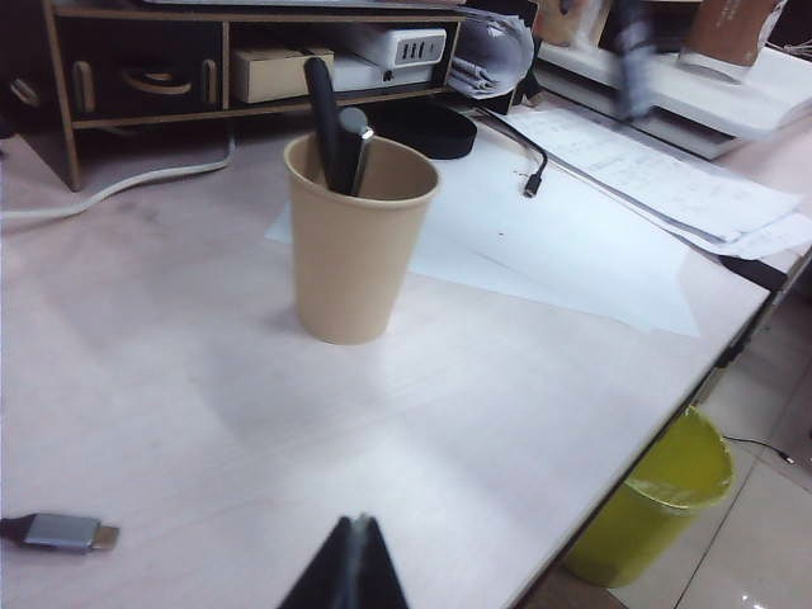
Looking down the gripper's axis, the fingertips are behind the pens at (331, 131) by 7.4 in.
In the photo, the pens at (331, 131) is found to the left of the gripper.
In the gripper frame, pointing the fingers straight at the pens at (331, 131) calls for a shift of 1.1 in left and 1.0 in up.
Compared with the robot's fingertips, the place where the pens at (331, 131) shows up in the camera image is higher.
